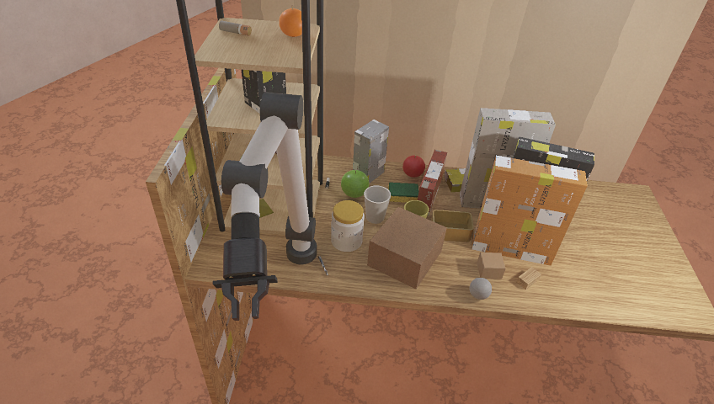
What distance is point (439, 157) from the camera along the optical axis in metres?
1.464

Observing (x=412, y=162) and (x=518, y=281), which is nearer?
(x=518, y=281)

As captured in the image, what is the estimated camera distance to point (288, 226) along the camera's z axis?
3.941ft

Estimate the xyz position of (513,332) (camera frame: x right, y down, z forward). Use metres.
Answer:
(0.623, 0.519, 2.018)

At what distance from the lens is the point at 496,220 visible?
4.089 feet

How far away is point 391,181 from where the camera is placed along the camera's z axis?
1526mm

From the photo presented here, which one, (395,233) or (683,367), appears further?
(683,367)

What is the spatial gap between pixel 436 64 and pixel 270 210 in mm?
692

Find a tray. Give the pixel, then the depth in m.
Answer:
(455,224), 1.395 m

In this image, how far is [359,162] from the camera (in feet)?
4.840

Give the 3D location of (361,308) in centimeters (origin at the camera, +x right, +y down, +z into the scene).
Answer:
(1.9, 43.5, 206.8)

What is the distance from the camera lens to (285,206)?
55.23 inches

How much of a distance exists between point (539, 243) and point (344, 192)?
0.536 m

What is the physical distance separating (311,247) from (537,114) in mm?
663

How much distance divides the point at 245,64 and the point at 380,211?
20.95 inches

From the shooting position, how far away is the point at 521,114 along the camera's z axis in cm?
128.6

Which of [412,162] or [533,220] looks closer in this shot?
[533,220]

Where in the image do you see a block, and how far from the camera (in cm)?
(529, 278), 123.8 cm

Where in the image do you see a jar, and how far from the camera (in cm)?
(347, 225), 123.7 cm

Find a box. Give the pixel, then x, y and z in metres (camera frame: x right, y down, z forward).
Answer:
(528, 209), at (0.407, 0.017, 1.201)

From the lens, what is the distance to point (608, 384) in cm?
186.7
